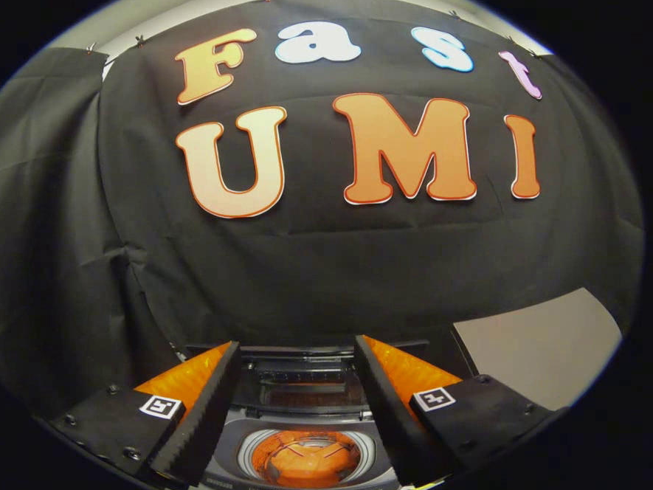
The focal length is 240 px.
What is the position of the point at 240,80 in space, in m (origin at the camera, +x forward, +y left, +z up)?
(0.484, 0.213, 0.522)

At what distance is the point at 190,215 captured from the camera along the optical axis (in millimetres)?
618

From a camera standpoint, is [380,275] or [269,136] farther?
[380,275]

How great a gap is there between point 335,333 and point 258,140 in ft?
2.272

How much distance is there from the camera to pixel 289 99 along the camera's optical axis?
501mm

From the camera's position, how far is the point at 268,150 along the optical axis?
540 mm

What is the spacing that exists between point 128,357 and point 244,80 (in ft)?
3.356

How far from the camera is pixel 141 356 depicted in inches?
21.40

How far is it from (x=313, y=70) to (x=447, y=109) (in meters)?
0.369

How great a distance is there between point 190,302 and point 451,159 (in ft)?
3.118

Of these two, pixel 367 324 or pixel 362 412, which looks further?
pixel 367 324

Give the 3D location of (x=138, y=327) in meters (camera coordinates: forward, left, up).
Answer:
(0.561, 0.595, -0.309)

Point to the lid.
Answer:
(300, 386)

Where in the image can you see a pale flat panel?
(543, 345)

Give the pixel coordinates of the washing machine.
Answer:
(296, 482)

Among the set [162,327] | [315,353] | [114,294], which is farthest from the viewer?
[162,327]

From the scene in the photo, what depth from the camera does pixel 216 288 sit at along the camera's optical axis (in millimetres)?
702

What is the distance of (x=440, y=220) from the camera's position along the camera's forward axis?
599 millimetres

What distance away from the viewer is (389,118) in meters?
0.504

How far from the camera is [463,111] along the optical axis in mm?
488
